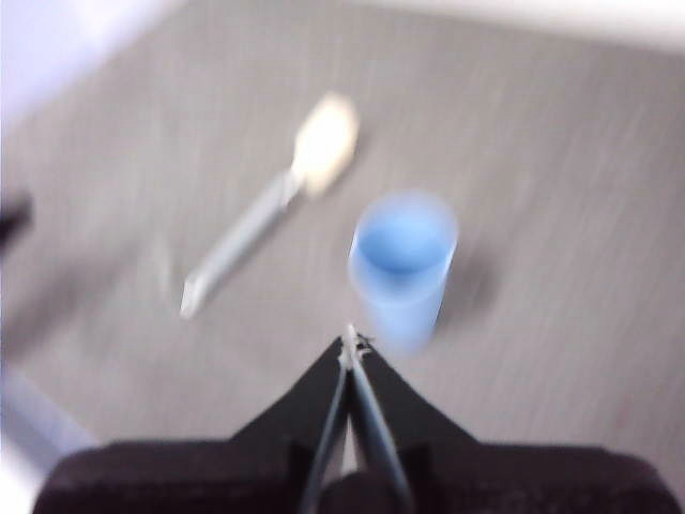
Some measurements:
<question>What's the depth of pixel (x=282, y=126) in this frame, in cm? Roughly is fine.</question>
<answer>72 centimetres</answer>
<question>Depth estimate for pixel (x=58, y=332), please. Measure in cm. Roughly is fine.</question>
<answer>53 centimetres</answer>
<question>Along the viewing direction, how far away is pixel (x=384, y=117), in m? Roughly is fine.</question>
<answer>0.70 metres</answer>
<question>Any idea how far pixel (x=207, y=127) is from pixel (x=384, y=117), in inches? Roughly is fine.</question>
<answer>11 inches</answer>
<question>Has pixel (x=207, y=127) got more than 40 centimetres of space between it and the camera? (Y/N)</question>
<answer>Y</answer>
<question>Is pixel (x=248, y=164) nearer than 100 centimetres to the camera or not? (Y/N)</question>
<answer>Y</answer>
